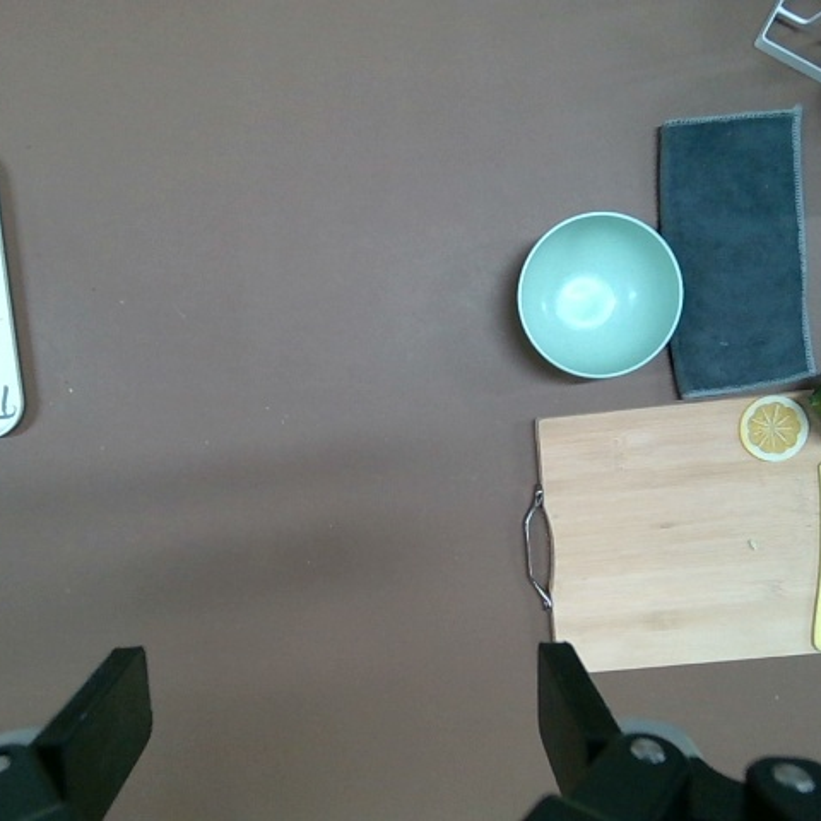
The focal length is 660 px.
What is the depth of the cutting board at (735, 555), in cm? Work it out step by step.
Actual size ≈ 23.6 cm
Endpoints: (722, 401), (744, 658)
Apparent size = √((744 − 722)² + (658 − 401)²) = 258 px
Distance = focal length × actual size ÷ apparent size = 660 × 23.6 ÷ 258 = 60.4 cm
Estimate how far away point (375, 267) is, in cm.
58.8
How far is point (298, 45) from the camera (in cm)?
57.4
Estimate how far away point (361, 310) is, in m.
0.591
